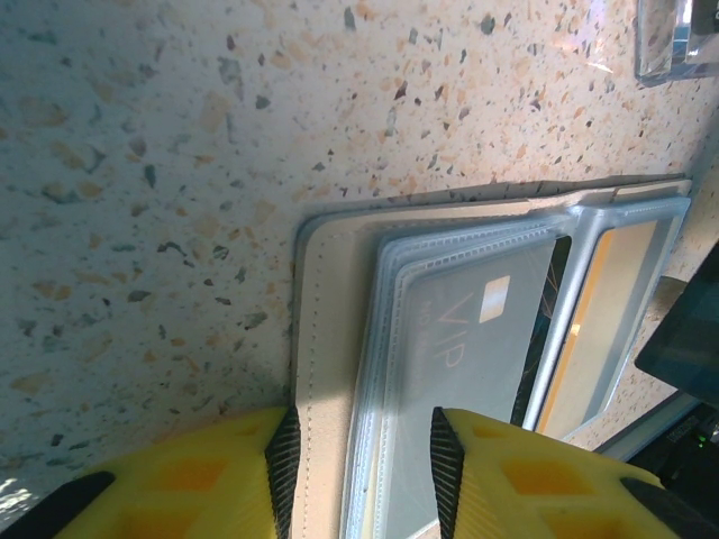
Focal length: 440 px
[request] Compute the norm of the vector from the surface at 84,464 to the surface at 594,292.
[reply] around 135mm
[request] From the surface at 189,448, how far is the surface at 686,492?
[reply] around 387mm
[request] Check whether the distance from the camera to the surface at 84,464 exceeds 100mm. Yes or no?
[reply] no
